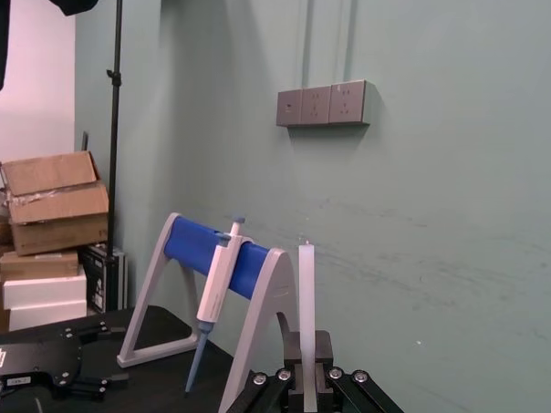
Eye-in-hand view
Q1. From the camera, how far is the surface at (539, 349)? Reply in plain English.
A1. 0.548 metres, roughly.

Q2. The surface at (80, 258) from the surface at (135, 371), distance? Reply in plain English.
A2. I'd say 1.399 metres.

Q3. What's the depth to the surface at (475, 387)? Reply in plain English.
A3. About 0.614 metres from the camera.

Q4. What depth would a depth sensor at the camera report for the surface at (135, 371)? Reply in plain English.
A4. 0.618 metres or so.

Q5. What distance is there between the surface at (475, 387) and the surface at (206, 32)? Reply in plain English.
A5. Best guess: 1.222 metres.

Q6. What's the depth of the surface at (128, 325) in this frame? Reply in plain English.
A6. Somewhere near 0.774 metres.

